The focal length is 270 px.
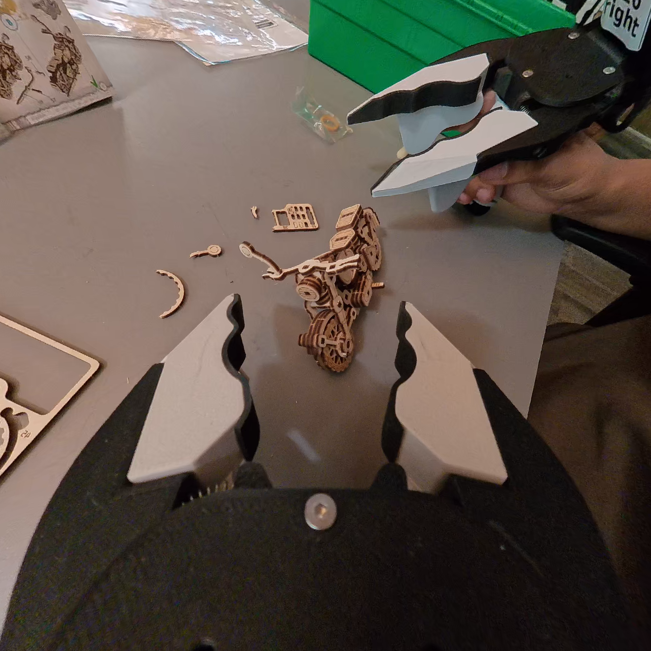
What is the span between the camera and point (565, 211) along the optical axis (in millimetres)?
265

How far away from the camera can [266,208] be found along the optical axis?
8.94 inches

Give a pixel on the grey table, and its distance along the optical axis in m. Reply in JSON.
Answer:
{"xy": [140, 169], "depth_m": 0.216}

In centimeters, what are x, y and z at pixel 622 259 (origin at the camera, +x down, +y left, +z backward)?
(-6.8, -30.7, -28.2)

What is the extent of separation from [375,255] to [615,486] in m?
0.196

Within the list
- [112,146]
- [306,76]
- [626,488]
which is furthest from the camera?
[306,76]

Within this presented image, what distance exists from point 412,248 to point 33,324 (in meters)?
0.265

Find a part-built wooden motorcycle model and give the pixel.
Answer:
(340, 293)

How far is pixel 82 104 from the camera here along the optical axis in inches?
8.96

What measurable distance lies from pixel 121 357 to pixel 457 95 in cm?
28.2

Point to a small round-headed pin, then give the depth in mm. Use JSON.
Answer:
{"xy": [207, 251], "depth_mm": 192}

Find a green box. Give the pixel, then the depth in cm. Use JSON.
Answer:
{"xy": [405, 39], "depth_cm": 30.0}

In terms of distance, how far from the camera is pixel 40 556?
47 mm

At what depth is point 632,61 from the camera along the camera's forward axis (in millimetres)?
161

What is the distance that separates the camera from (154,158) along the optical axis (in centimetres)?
22.4

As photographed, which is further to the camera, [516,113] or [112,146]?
[112,146]

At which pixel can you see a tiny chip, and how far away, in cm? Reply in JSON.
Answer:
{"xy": [254, 211], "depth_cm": 21.8}

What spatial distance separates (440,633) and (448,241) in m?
0.272

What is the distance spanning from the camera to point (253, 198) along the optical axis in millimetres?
228

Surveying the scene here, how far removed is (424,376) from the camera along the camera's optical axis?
86 millimetres

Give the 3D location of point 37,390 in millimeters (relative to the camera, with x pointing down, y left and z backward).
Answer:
(33, 145, -137)

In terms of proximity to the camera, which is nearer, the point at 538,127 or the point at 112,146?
the point at 538,127

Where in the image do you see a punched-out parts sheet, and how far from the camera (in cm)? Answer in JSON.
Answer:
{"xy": [31, 394], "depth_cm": 13.6}
